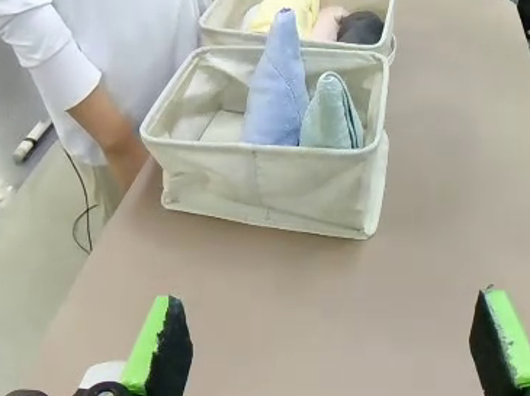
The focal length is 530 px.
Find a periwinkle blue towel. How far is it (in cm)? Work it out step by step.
Position in the image: (279, 99)
Edges: (253, 73), (306, 82)
Apparent span = sqrt((306 - 253)^2 + (82 - 73)^2) = 54 px
Real span: about 6.7 cm
Distance = focal length * real span / apparent span = 530 * 6.7 / 54 = 65.8 cm
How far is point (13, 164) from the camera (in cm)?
200.6
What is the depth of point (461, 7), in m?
1.125
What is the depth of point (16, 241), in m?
1.697
